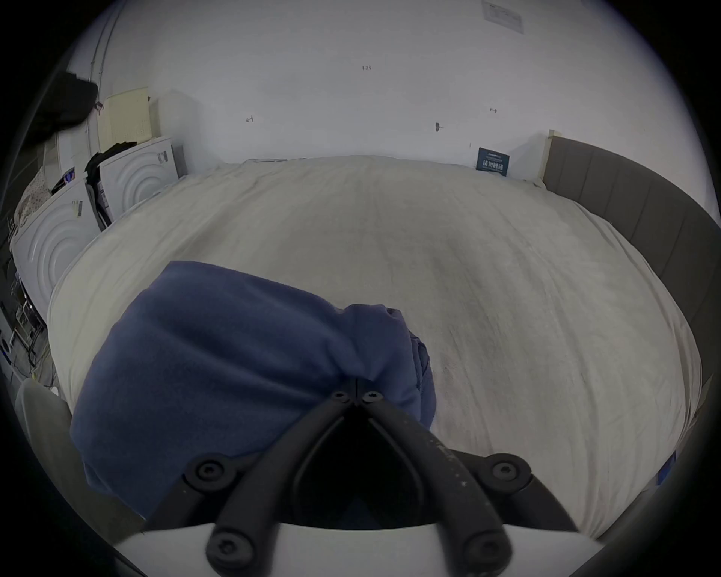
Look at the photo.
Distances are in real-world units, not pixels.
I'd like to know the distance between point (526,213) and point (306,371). 0.495m
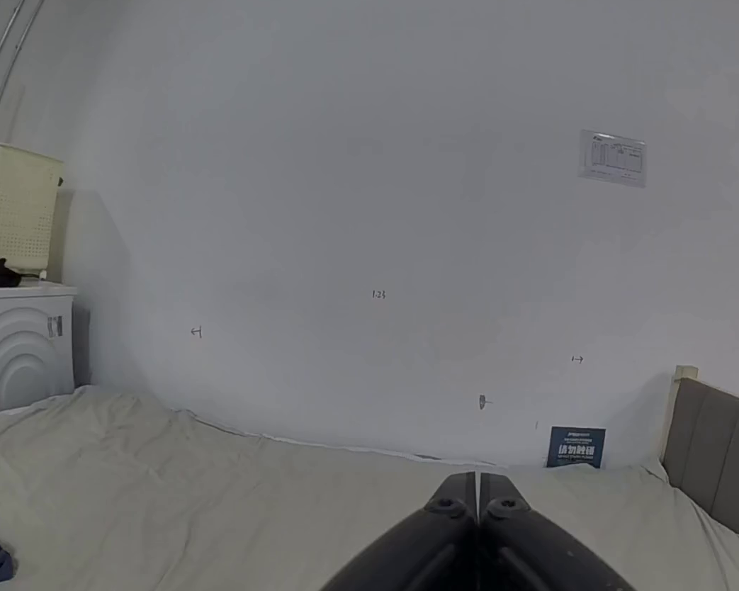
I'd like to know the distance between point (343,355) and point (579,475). 0.790m
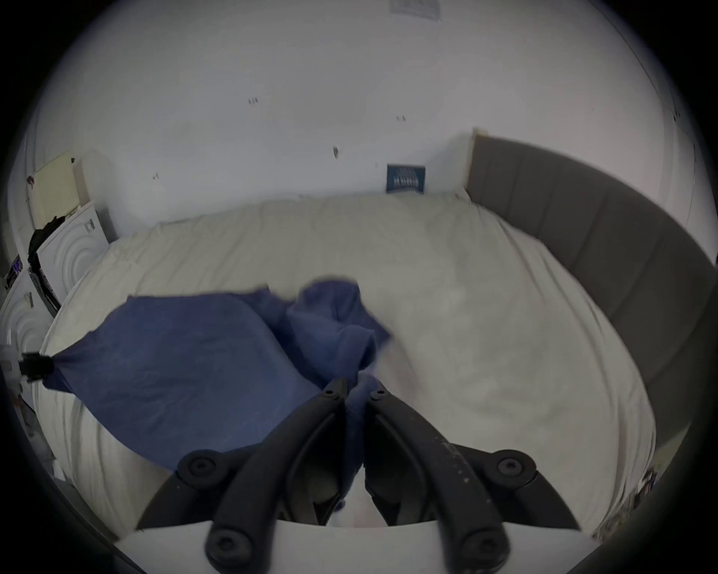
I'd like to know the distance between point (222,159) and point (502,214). 1.161m
